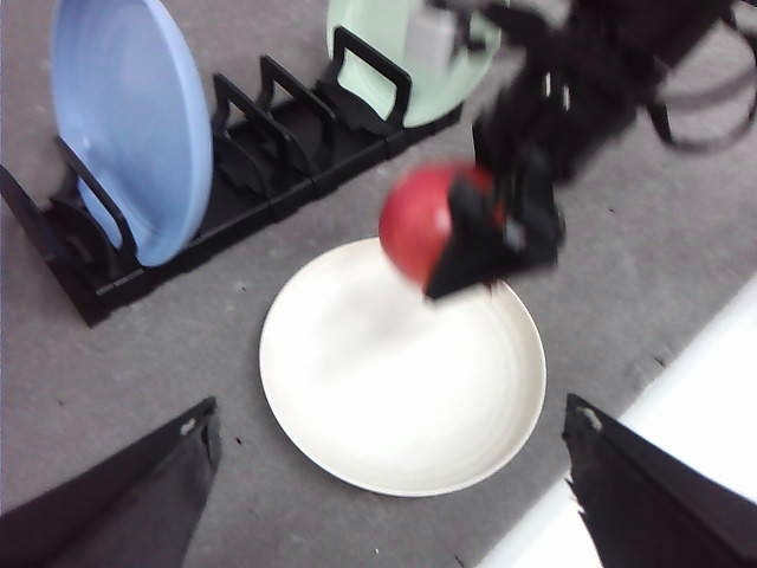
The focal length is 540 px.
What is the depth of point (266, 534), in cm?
33.3
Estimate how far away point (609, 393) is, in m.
0.409
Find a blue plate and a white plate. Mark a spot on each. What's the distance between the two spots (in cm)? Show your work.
Blue plate: at (127, 88), depth ≈ 41.2 cm
White plate: at (408, 395), depth ≈ 39.0 cm
Difference across the image ≈ 31.5 cm
Depth difference = 41.2 - 39.0 = 2.2 cm
Total distance = √(difference across the image² + depth difference²) = √(31.5² + 2.2²) = 31.6 cm
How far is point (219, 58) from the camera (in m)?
0.611
